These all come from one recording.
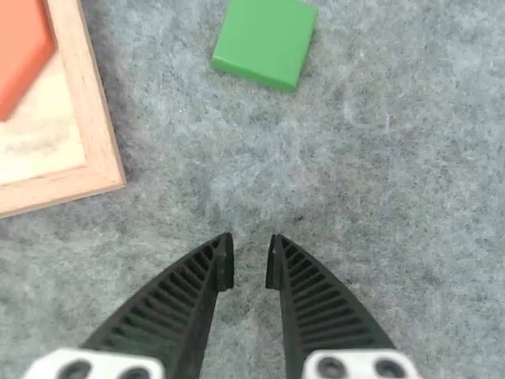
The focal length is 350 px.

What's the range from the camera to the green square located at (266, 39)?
approximately 14.3 cm

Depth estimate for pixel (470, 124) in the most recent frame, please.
approximately 16.6 cm

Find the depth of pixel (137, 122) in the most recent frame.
approximately 14.3 cm

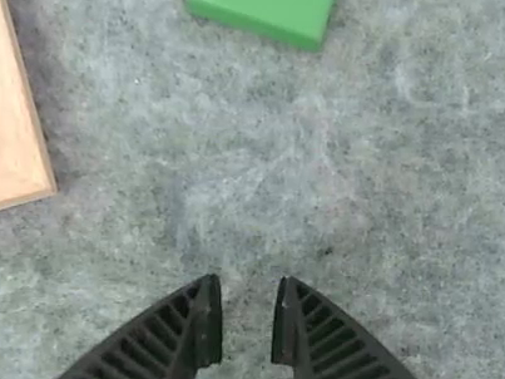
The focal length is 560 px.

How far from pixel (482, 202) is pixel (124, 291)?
approximately 9.9 cm

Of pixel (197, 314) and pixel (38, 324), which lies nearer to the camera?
pixel (197, 314)

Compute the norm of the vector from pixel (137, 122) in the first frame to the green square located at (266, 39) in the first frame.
approximately 6.2 cm

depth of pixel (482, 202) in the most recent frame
approximately 15.6 cm

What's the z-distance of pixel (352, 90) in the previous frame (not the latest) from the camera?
approximately 15.8 cm

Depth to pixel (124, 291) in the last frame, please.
approximately 14.1 cm

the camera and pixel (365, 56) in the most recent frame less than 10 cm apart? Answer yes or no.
no

